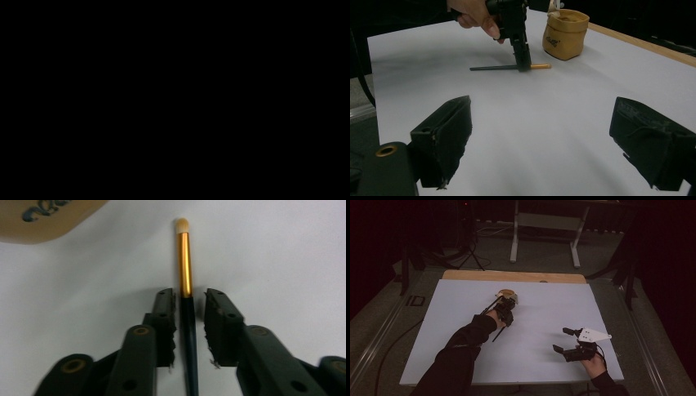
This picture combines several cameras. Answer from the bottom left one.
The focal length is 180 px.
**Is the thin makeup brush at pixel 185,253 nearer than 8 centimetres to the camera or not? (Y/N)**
N

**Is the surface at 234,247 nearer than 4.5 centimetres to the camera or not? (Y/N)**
N

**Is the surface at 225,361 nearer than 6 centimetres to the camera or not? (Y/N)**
N

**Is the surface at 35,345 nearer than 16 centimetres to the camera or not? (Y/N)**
Y

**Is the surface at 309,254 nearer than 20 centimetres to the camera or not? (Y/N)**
Y

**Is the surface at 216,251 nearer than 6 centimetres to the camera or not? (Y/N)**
N

